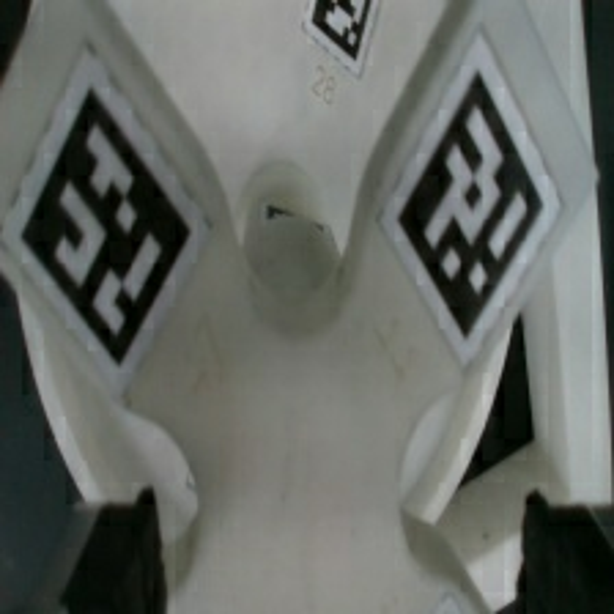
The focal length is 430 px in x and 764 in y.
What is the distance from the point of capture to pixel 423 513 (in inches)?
8.15

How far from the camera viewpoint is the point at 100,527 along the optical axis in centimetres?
7.1

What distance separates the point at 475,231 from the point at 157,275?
0.186 ft

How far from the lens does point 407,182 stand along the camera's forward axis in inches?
2.99

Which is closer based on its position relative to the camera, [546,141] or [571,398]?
[546,141]

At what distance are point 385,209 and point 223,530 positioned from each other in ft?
0.152

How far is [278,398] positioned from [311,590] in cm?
2.5

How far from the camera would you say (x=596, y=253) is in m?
0.175

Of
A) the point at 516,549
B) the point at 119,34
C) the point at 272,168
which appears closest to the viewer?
the point at 119,34

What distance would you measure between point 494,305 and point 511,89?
0.022 meters

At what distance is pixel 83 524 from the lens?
0.072 meters

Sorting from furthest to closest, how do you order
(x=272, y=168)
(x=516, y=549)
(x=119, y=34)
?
(x=516, y=549)
(x=272, y=168)
(x=119, y=34)

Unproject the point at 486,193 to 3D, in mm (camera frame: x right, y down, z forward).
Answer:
(31, -11, 78)

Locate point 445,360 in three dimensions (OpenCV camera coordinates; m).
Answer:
(0.025, 0.006, 0.082)

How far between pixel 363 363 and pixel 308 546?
2.4cm

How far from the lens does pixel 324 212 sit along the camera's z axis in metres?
0.185

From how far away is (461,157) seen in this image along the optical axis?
0.250 ft

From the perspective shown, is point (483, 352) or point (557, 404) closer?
point (483, 352)

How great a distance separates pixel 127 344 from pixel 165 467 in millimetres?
134

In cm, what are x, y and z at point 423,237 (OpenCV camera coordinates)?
(2.0, -0.7, 7.8)

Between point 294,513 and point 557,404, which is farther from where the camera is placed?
point 557,404

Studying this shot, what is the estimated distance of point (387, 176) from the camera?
76 mm

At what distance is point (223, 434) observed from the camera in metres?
0.081
